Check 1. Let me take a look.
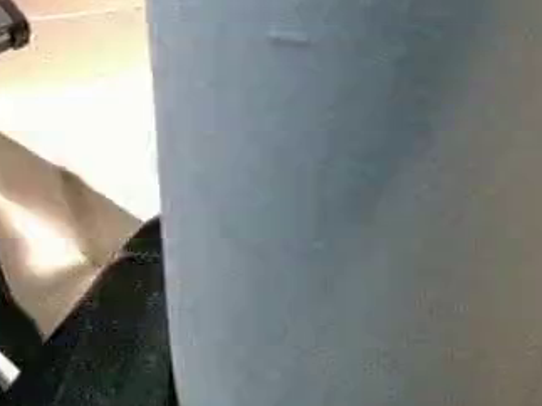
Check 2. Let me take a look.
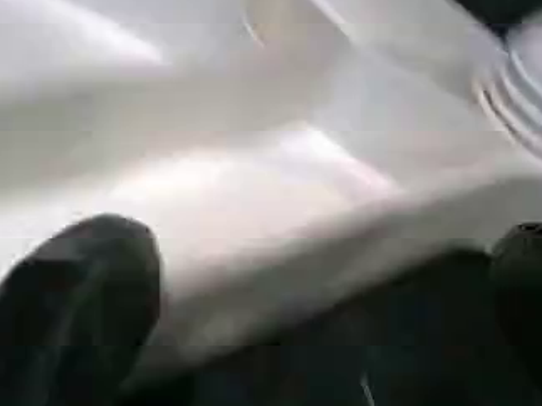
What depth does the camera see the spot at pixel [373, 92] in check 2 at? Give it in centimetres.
About 23.0 cm
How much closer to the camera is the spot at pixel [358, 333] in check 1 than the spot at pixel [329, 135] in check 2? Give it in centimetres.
17.0 cm
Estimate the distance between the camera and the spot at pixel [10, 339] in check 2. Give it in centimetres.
About 6.7 cm
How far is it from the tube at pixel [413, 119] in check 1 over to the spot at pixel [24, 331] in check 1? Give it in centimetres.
About 15.6 cm
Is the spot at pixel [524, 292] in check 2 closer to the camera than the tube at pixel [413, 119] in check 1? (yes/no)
No
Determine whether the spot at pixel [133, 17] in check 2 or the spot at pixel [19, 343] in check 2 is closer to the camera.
The spot at pixel [19, 343] in check 2
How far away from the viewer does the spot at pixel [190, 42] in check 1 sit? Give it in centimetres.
About 5.6 cm
